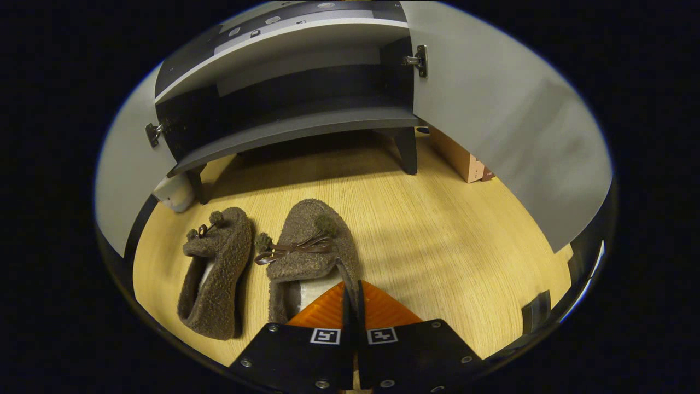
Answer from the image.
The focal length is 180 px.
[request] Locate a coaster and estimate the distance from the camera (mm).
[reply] not visible
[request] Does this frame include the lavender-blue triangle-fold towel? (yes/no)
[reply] no
